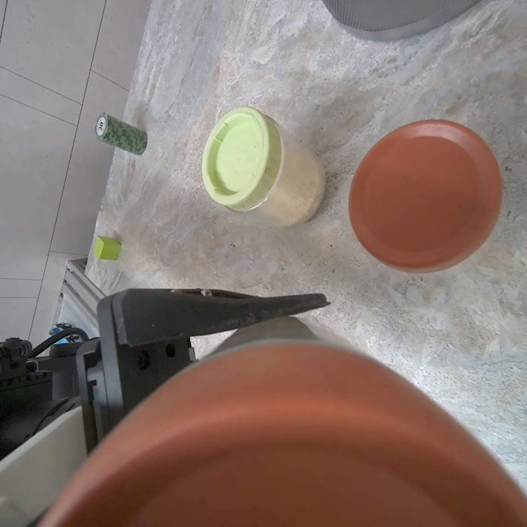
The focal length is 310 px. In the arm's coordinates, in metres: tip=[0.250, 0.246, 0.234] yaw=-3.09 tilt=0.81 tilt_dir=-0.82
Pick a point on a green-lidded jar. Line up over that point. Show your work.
Green-lidded jar: at (259, 165)
Spot straight below the gripper: (422, 355)
Gap right in the picture ≈ -0.095 m
Gap up in the picture ≈ 0.145 m
Picture right, in the arm's axes = (cos(yaw), sin(yaw)) = (cos(-3.09), sin(-3.09)) = (-0.999, -0.052)
Picture up, in the arm's axes = (-sin(yaw), cos(yaw)) = (0.052, -0.999)
Move = gap right × picture right + gap up × picture up = -0.095 × (-0.999, -0.052) + 0.145 × (0.052, -0.999) = (0.102, -0.140) m
New position = tip + move = (0.250, 0.246) + (0.102, -0.140) = (0.352, 0.106) m
Distance to move = √(0.102² + (-0.140)²) = 0.173 m
Lined up before the move (within 0.02 m)? 0.173 ≥ 0.02, so no
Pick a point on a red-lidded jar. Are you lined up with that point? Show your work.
Red-lidded jar: at (425, 193)
Spot straight below the gripper: (422, 355)
Gap right in the picture ≈ 0.026 m
Gap up in the picture ≈ 0.101 m
Picture right, in the arm's axes = (cos(yaw), sin(yaw)) = (cos(-3.09), sin(-3.09)) = (-0.999, -0.052)
Picture up, in the arm's axes = (-sin(yaw), cos(yaw)) = (0.052, -0.999)
Move = gap right × picture right + gap up × picture up = 0.026 × (-0.999, -0.052) + 0.101 × (0.052, -0.999) = (-0.021, -0.102) m
New position = tip + move = (0.250, 0.246) + (-0.021, -0.102) = (0.229, 0.144) m
Distance to move = √((-0.021)² + (-0.102)²) = 0.104 m
Lined up (within 0.02 m)? 0.104 ≥ 0.02, so no
